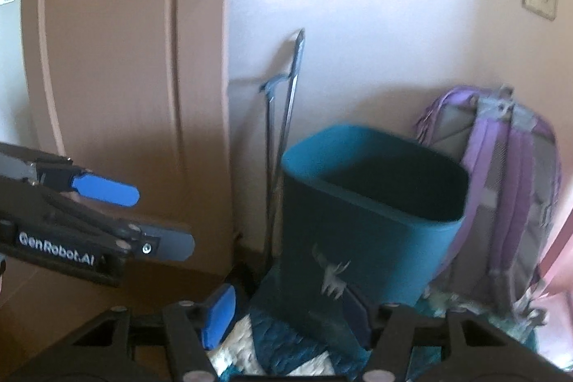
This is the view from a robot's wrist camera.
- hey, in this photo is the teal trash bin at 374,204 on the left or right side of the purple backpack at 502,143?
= left
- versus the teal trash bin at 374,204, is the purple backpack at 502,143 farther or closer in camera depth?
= farther
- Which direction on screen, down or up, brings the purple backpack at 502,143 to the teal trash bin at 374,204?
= down
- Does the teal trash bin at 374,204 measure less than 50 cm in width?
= Yes.
